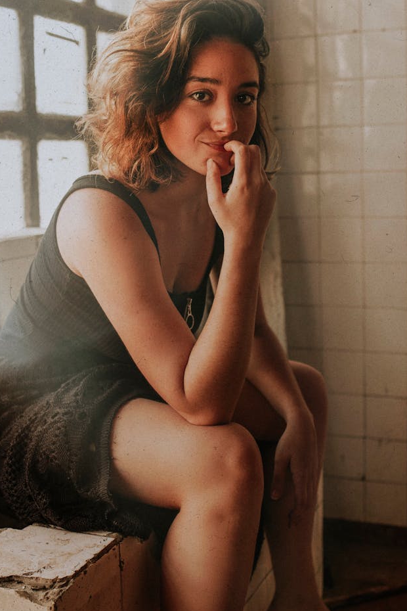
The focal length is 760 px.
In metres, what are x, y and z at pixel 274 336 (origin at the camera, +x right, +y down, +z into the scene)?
(0.13, 0.06, 1.40)

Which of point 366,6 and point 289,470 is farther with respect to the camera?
point 366,6

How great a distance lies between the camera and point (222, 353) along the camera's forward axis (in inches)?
39.2

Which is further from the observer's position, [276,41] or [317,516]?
[276,41]

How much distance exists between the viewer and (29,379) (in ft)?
3.77

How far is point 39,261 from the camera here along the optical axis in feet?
3.90

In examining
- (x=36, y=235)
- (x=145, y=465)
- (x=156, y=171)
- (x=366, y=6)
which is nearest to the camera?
(x=145, y=465)

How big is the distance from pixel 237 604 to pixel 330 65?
1778mm

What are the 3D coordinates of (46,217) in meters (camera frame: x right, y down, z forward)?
(-0.32, -0.18, 1.55)

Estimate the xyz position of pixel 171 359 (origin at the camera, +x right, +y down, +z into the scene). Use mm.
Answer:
(-43, 71, 1009)

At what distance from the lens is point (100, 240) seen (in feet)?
3.41

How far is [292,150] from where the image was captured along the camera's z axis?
2395 millimetres

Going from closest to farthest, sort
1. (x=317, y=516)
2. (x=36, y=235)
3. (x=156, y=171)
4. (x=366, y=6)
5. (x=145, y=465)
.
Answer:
(x=145, y=465), (x=156, y=171), (x=36, y=235), (x=317, y=516), (x=366, y=6)

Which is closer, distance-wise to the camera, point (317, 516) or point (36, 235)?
point (36, 235)

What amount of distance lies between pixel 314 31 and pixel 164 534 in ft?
5.69

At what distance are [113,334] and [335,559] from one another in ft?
5.11

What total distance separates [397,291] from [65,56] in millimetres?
1269

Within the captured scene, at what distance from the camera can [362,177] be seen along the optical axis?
7.66 feet

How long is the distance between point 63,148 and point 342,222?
1061 mm

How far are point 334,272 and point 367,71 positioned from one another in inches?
24.3

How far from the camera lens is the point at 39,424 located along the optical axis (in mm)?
1071

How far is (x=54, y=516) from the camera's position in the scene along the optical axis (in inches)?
41.1

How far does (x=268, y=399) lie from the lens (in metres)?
1.31
